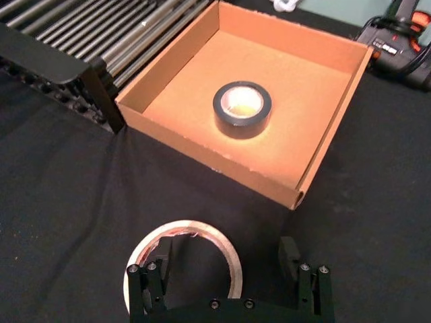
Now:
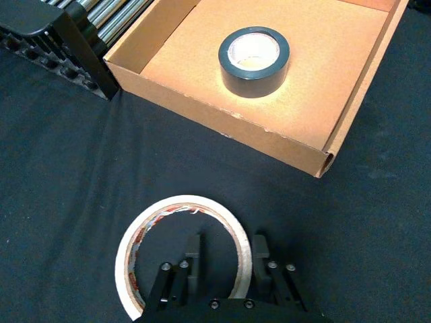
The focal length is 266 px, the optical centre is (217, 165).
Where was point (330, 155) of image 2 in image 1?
[301, 193]
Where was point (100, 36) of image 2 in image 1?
[114, 82]
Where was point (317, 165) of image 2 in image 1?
[291, 199]
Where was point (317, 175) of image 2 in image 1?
[292, 207]
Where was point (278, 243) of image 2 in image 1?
[258, 264]
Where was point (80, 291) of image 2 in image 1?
[85, 304]
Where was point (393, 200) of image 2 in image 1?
[352, 230]
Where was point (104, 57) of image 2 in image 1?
[116, 99]
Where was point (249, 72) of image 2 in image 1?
[238, 119]
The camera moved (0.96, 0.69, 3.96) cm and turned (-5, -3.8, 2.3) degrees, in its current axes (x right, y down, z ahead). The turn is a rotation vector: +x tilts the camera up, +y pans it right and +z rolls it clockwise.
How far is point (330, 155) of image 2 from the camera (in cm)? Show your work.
Same point in image 1: (301, 193)
Lens distortion: small
Without the rotation = (301, 193) rotated by (5, 3.8, -2.3) degrees = (321, 166)
Disparity in y = 166 − 155 = 11 px
Pixels from centre = 166 − 165 = 1 px
Depth = (focal length × move down − pixels from centre × move ahead) ÷ disparity = (266 × 0.69 − 1 × 3.96) ÷ 11 = (183.54 − 3.96) ÷ 11 = 179.58 ÷ 11 = 16.3 cm
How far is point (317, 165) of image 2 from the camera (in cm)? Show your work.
Same point in image 1: (291, 199)
Lens distortion: small
Without the rotation = (291, 199) rotated by (5, 3.8, -2.3) degrees = (311, 173)
Disparity in y = 173 − 165 = 8 px, too small to triangulate
Depth ≈ 18.5 cm
